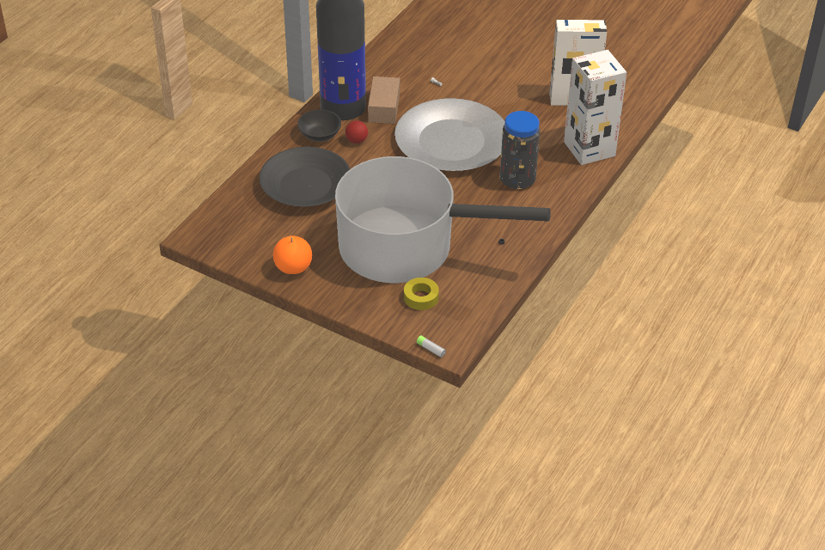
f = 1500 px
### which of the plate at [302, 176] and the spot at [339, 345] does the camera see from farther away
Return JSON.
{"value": "spot at [339, 345]"}

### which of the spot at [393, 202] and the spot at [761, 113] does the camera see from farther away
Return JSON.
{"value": "spot at [761, 113]"}

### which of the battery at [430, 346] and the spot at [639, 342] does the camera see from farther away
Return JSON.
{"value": "spot at [639, 342]"}

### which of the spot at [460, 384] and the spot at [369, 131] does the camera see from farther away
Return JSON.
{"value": "spot at [369, 131]"}

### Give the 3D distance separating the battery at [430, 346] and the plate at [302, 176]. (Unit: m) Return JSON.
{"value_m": 0.49}

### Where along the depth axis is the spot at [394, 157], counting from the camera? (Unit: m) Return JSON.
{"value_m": 2.61}

